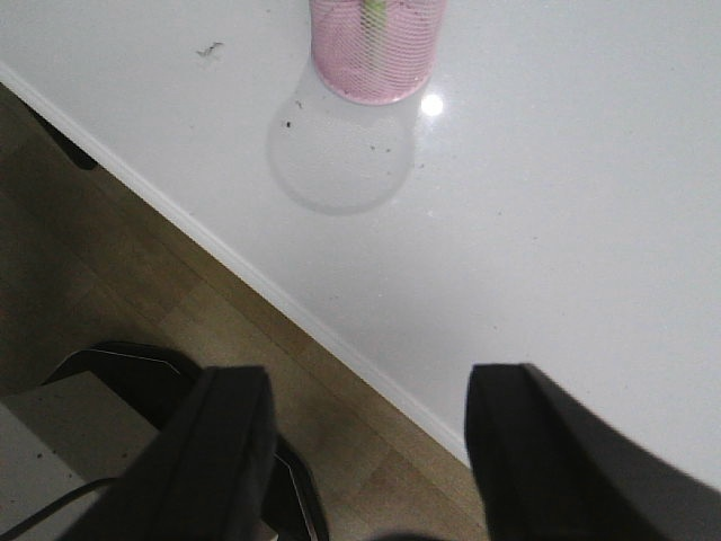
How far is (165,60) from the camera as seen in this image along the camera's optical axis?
0.363m

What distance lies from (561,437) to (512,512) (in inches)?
0.56

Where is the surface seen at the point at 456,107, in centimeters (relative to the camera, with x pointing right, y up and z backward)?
(6.4, 9.7, -35.8)

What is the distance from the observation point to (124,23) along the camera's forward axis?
0.370m

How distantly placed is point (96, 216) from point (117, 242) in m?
0.075

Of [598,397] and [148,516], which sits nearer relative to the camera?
[148,516]

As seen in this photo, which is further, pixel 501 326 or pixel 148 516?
pixel 501 326

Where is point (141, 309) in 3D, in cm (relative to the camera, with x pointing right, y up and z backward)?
(-42.7, -10.3, -110.5)

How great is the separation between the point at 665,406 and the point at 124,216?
42.73 inches

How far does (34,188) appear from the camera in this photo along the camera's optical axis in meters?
1.175

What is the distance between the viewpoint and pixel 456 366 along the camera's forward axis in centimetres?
31.2

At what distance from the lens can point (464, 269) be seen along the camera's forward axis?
328 mm

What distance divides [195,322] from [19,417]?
1.454 feet

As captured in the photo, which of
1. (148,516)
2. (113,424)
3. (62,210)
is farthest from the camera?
(62,210)

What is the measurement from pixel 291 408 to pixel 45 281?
55.7 centimetres

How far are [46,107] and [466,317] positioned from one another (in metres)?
0.291

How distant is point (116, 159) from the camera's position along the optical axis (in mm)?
343

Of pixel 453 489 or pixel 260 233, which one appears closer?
pixel 260 233

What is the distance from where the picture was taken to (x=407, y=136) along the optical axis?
1.154 feet

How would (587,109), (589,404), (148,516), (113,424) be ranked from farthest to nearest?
1. (113,424)
2. (587,109)
3. (589,404)
4. (148,516)

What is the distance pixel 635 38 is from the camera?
37.7 centimetres

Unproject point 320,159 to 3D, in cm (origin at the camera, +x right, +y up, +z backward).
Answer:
(-2.3, 6.1, -34.6)

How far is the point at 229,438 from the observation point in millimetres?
89
